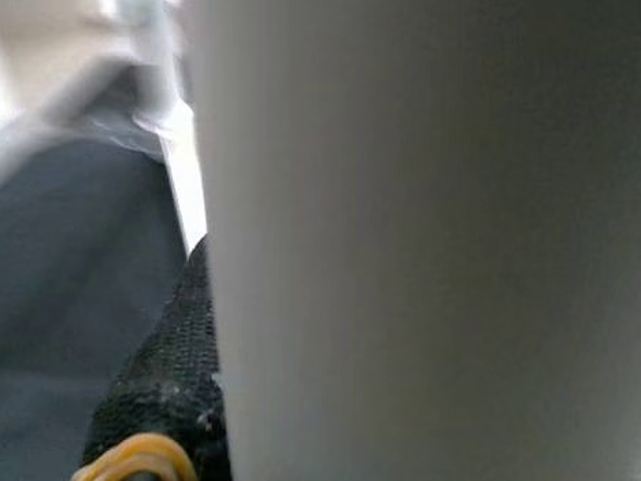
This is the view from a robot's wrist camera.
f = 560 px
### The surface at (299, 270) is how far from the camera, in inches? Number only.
2.3

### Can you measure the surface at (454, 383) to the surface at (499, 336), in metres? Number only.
0.008

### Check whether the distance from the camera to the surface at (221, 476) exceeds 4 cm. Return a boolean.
True

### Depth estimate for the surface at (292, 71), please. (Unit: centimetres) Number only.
5.0

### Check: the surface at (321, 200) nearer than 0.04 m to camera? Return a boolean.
False

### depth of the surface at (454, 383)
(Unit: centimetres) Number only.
6.0

